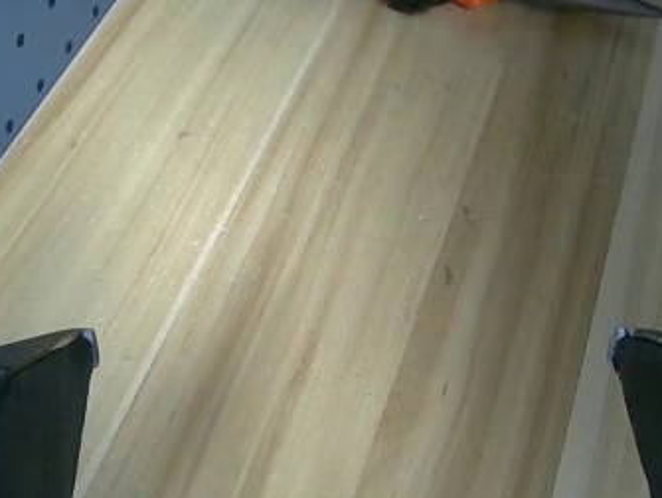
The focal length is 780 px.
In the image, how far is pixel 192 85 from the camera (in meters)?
0.331

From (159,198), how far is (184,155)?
2.3 cm

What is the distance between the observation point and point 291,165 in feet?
1.016

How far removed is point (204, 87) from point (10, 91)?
0.255 feet

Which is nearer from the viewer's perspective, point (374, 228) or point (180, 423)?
point (180, 423)

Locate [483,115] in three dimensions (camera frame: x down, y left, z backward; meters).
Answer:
(-0.055, -0.062, -0.327)

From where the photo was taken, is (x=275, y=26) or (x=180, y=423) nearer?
(x=180, y=423)

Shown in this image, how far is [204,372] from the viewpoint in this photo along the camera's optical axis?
0.854ft

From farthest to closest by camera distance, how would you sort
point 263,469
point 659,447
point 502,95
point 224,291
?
point 502,95 > point 224,291 > point 263,469 > point 659,447

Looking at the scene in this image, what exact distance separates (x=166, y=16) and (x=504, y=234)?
0.180m

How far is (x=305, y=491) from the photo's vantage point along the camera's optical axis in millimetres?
240

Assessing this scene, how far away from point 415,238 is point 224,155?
83mm

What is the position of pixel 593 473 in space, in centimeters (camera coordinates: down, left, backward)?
(7.2, -8.3, -24.7)

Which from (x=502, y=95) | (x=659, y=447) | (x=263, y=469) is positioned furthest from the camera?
(x=502, y=95)

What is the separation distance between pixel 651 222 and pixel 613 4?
0.111m

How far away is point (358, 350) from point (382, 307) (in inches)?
0.76

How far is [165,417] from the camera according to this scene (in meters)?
0.251

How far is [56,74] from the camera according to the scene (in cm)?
32.7

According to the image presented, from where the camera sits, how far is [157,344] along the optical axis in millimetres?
265

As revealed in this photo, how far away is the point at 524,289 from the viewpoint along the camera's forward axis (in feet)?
0.928

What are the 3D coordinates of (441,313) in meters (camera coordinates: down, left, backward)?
(0.023, -0.038, -0.277)

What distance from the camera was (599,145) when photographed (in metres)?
0.320

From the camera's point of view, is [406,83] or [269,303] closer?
[269,303]
